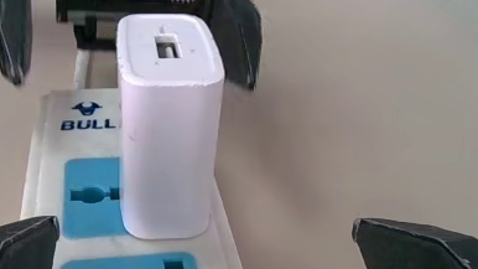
- The charger — real length? (in mm)
- Approximately 62 mm.
